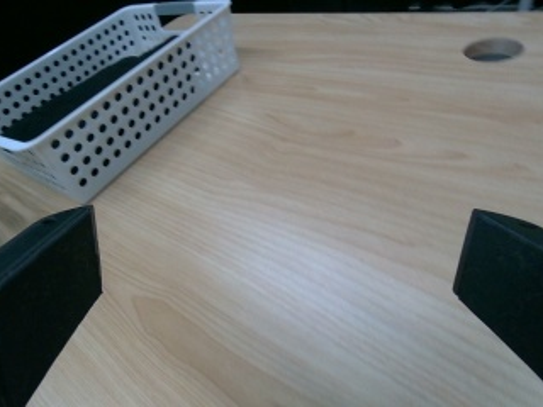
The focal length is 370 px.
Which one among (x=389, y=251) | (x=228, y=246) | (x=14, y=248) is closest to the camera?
(x=14, y=248)

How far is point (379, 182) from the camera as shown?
0.293 meters

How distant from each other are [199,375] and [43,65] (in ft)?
1.465

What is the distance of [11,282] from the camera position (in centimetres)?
5.7

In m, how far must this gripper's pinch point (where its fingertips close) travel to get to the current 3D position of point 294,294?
0.136

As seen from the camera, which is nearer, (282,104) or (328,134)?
(328,134)

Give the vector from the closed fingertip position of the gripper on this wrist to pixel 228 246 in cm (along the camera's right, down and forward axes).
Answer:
(-3.2, 2.6, 16.4)

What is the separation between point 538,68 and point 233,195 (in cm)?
29.7

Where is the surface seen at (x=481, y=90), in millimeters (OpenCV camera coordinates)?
(186, -101, 346)

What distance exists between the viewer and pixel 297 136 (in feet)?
1.167

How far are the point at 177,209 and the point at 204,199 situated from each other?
0.084ft

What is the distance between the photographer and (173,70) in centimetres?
39.2

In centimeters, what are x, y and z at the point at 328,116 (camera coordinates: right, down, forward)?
(5.5, -8.6, 36.9)

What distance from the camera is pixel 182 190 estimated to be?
0.334m

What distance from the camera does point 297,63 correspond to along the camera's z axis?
0.461m

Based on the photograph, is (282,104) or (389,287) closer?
(389,287)

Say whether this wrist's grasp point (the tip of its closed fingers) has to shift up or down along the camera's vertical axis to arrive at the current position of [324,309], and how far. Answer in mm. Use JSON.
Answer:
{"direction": "down", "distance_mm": 58}

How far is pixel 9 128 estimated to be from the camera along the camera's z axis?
42.1 cm

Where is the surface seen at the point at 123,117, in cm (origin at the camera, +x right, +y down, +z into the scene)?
(-14.7, -8.5, 35.2)

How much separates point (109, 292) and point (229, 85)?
0.297 m

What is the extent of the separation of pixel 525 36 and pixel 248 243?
357 mm

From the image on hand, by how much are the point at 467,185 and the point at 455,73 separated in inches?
6.22

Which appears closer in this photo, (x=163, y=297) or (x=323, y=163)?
(x=163, y=297)

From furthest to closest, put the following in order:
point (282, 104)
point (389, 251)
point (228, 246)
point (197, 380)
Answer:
point (282, 104), point (228, 246), point (389, 251), point (197, 380)

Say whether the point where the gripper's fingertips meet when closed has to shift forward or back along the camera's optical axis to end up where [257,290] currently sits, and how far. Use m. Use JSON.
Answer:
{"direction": "forward", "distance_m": 0.133}

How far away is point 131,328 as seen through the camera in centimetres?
24.3

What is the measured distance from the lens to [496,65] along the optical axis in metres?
0.369
